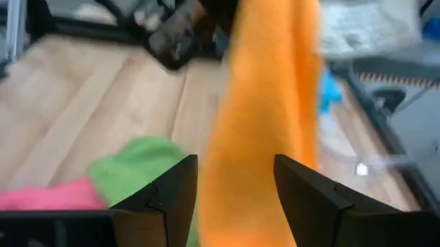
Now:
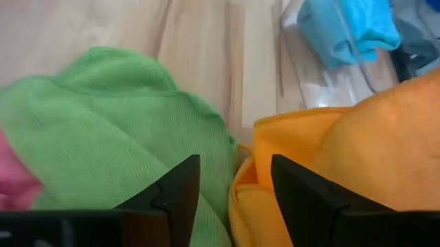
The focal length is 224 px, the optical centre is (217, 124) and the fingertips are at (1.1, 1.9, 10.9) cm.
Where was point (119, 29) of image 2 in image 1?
[148, 125]
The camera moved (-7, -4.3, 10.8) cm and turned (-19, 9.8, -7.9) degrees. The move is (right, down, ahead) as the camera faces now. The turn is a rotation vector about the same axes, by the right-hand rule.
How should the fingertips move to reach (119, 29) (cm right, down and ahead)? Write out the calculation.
Same point in image 1: (148, 125)
Lens distortion: small
Corrected for the turn = (148, 125) rotated by (19, -9.8, 7.9) degrees = (103, 31)
Parallax in x = 103 - 119 = -16 px
Pixels from centre = 103 - 217 = -114 px
Depth = (focal length * move right - pixels from centre * move ahead) / parallax = (224 * (-7) - (-114) * 10.8) / (-16) = (-1568 - (-1231.2)) / (-16) = -336.8 / (-16) = 21.1 cm
Right of the camera ≈ -9.4 cm
Down from the camera ≈ -9.1 cm
From the fingertips = (right, down, depth) - fingertips = (-9.4, -9.1, 21.1) - (1.1, 1.9, 10.9) = (-10.5, -11.0, 10.2) cm
Is that point where the fingertips would close? no
